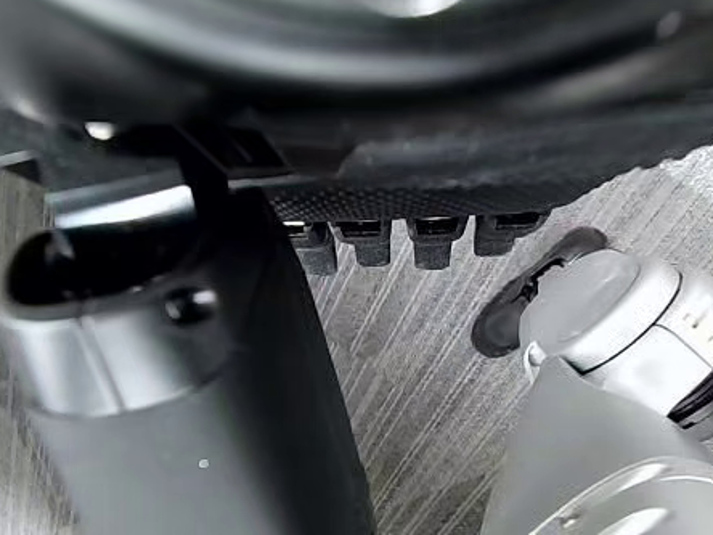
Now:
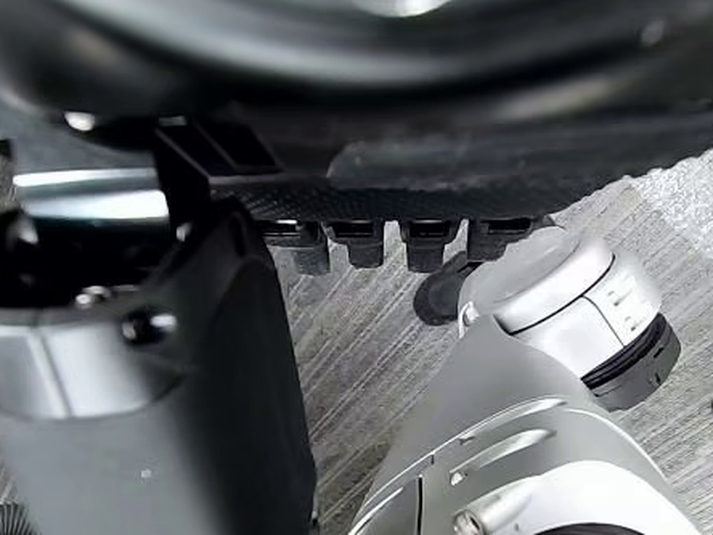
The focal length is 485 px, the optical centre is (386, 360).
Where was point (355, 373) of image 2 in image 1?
[425, 415]
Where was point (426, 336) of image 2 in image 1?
[490, 368]
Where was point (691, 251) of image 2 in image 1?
out of view
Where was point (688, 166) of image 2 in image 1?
out of view
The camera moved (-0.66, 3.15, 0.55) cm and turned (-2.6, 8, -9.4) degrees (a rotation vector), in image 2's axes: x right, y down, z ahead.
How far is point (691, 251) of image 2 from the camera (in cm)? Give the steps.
Same point in image 1: out of view, so can't triangulate
Estimated depth ≈ 57.5 cm
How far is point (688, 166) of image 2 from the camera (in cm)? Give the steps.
Same point in image 1: out of view, so can't triangulate
Estimated depth ≈ 54.7 cm
